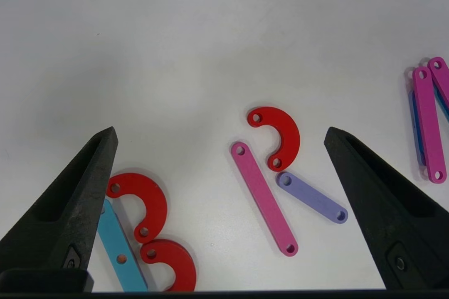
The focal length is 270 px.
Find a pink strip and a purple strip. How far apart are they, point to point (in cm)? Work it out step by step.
Pink strip: pixel (264, 199), depth ≈ 27.4 cm
Purple strip: pixel (311, 197), depth ≈ 28.0 cm
Offset across the image ≈ 5.1 cm
Depth offset = 28.0 − 27.4 = 0.6 cm
Straight-line distance = √(offset across the image² + depth offset²) = √(5.1² + 0.6²) = 5.1 cm
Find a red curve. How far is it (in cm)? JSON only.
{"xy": [282, 135], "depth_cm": 27.8}
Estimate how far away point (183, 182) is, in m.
0.269
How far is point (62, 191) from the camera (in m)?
0.086
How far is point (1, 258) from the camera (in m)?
0.065
